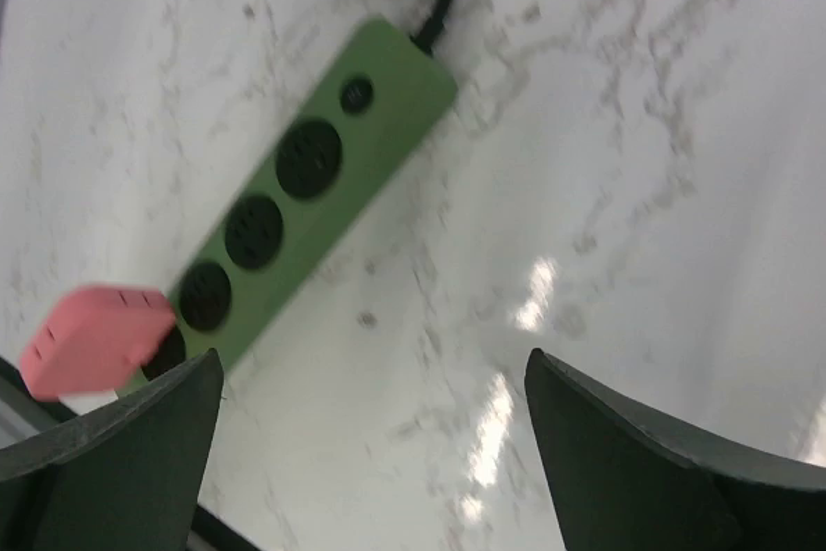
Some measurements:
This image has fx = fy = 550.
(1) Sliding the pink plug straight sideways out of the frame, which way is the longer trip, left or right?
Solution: right
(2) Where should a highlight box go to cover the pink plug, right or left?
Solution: left
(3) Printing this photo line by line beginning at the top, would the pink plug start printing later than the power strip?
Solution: yes
